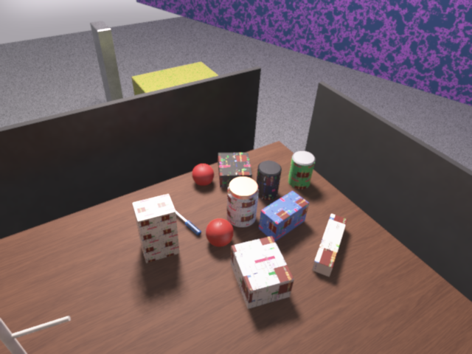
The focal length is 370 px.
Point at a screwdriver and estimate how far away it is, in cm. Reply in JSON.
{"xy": [189, 225], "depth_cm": 106.4}
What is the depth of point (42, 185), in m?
1.19
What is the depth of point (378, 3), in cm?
366.4
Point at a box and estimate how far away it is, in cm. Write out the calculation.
Position in the image: (330, 245)
Edge pixels: (321, 242), (338, 248)
Apparent size = sqrt((338 - 321)^2 + (248 - 242)^2) = 18 px
Physical size ≈ 4.6 cm
Depth = focal length * physical size / apparent size = 370 * 4.6 / 18 = 94.6 cm
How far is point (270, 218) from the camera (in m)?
1.02
